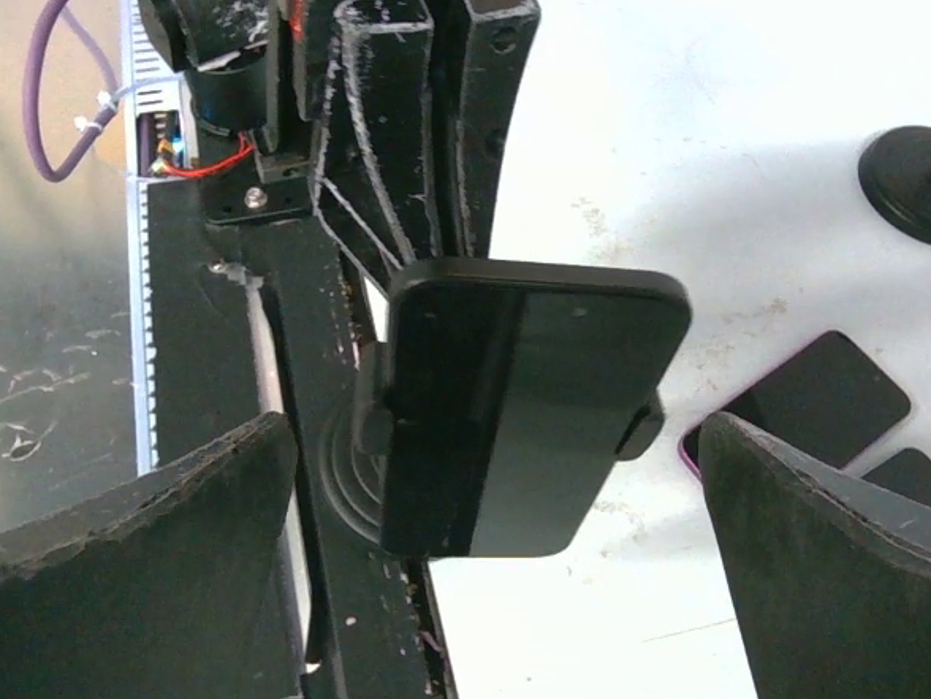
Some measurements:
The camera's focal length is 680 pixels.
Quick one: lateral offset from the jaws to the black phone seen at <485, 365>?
0.2 cm to the left
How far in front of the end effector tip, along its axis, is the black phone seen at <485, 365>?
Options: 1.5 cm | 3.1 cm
1.5 cm
